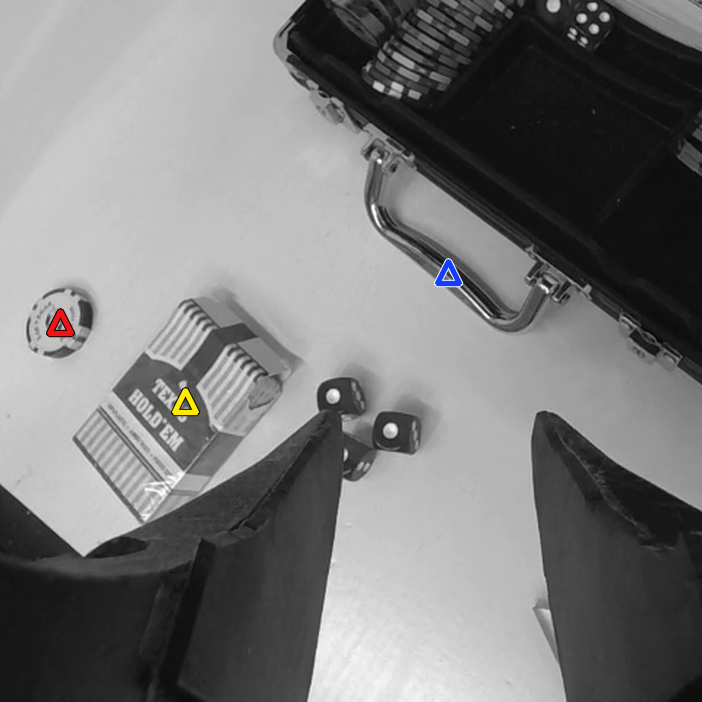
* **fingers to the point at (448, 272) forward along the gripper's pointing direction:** 14cm
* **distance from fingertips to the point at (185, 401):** 20cm
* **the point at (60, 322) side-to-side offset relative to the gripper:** left: 22cm
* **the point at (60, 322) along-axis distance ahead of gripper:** 16cm
